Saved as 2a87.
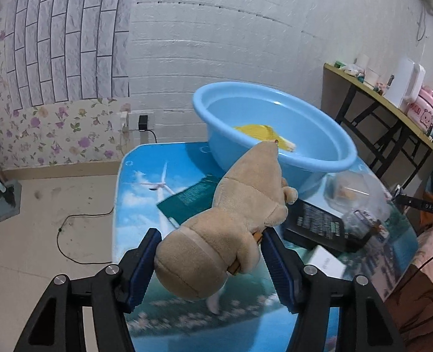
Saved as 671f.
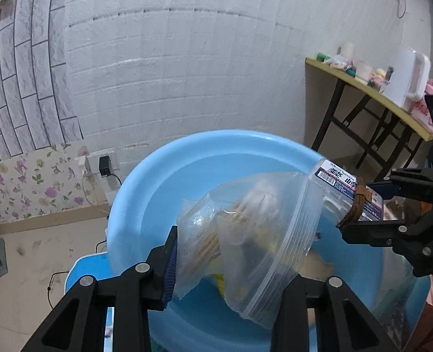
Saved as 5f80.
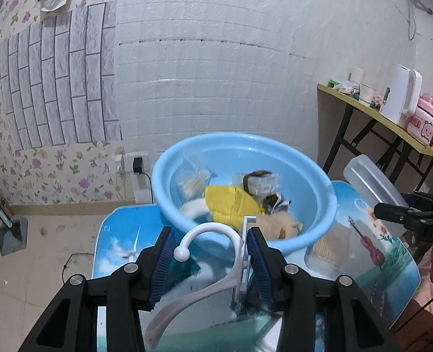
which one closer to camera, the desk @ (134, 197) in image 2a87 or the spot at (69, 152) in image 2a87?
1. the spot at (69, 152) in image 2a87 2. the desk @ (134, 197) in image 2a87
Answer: 2. the desk @ (134, 197) in image 2a87
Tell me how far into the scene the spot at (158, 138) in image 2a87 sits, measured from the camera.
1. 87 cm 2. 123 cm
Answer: 1. 87 cm
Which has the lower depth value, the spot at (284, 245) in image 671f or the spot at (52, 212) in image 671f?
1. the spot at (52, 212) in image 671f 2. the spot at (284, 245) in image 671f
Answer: 2. the spot at (284, 245) in image 671f
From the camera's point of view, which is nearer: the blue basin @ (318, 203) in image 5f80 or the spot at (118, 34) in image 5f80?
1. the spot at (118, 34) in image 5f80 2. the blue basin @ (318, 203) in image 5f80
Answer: 2. the blue basin @ (318, 203) in image 5f80
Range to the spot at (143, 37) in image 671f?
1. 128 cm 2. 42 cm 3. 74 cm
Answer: 2. 42 cm
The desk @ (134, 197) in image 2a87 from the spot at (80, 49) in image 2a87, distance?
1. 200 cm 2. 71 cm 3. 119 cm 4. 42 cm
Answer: 2. 71 cm
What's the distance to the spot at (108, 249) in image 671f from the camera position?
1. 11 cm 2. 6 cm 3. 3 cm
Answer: 1. 11 cm
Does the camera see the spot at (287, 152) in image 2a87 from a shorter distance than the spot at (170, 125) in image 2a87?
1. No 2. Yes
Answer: 2. Yes
